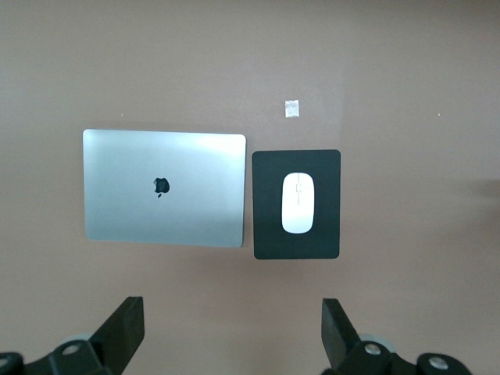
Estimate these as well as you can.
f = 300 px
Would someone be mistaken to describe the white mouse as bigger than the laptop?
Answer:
yes
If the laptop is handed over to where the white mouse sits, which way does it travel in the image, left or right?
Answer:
right
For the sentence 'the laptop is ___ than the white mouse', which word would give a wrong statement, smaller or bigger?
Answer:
smaller
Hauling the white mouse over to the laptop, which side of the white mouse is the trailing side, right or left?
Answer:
right
